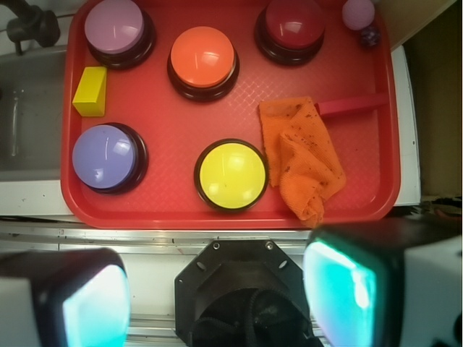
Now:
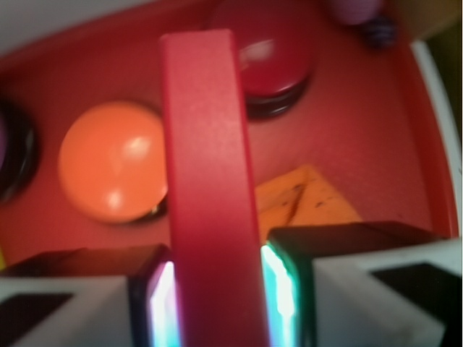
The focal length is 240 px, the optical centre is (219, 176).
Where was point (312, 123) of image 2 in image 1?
[316, 77]
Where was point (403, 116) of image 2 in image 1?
[375, 92]
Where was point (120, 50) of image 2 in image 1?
[219, 7]
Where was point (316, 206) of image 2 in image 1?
[306, 116]
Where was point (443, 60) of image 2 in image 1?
[414, 69]
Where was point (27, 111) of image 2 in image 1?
[156, 22]
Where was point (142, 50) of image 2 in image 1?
[231, 10]
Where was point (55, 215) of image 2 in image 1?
[153, 81]
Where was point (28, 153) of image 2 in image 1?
[150, 43]
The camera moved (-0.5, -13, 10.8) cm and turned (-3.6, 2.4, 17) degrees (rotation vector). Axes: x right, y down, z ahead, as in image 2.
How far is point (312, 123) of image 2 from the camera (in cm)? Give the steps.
Same point in image 1: (316, 77)
Lens distortion: small
Corrected for the turn = (316, 77) rotated by (3.6, -2.4, -17) degrees = (272, 37)
Shift in y = 37 - 123 = -86 px
Pixels from centre = 37 - 176 = -139 px
Depth = (focal length * move down - pixels from centre * move ahead) / shift = (240 * (-13) - (-139) * 10.8) / (-86) = (-3120 - (-1501.2)) / (-86) = -1618.8 / (-86) = 18.8 cm
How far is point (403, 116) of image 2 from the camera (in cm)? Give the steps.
Same point in image 1: (375, 92)
Lens distortion: too large to triangulate
Estimated depth ≈ 18.5 cm
